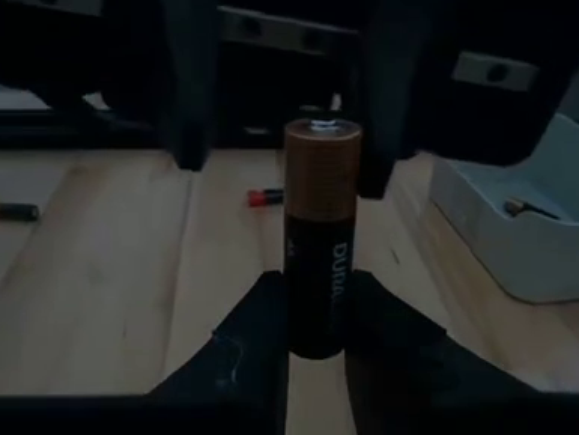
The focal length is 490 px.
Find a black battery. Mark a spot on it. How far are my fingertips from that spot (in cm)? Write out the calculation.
Where the fingertips would meet: at (315, 292), depth ~ 10.9 cm
Black battery: at (322, 231), depth ~ 9.1 cm
Ahead = object depth - fingertip depth = 9.1 - 10.9 = -1.8 cm
Right of the fingertips ~ 0.0 cm
Down from the fingertips ~ -1.5 cm
Distance = sqrt(ahead**2 + right**2 + down**2) = sqrt((-1.8)**2 + 0.0**2 + (-1.5)**2) = 2.3 cm
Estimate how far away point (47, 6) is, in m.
0.140
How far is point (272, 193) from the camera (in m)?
0.483
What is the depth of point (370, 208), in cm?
48.2
